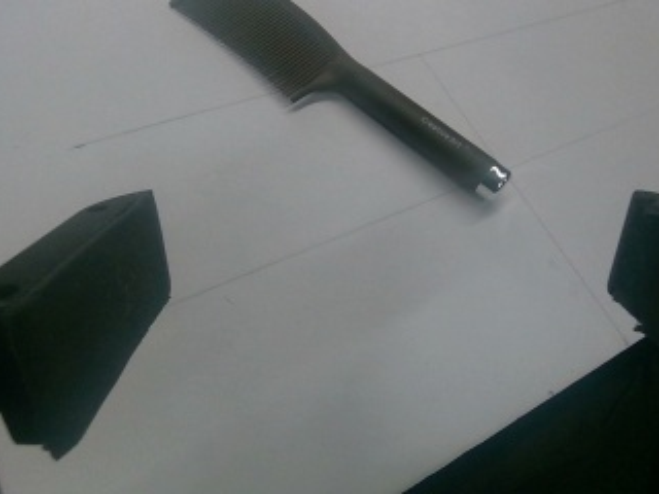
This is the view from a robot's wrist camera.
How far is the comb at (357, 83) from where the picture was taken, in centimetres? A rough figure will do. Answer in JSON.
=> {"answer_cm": 24}
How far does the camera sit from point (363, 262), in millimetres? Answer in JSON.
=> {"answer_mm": 209}
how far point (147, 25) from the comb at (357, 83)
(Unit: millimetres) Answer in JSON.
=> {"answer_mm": 124}
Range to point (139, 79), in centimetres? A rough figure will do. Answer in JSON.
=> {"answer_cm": 24}
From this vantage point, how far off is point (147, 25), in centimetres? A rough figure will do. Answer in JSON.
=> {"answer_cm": 26}
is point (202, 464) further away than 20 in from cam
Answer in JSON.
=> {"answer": false}
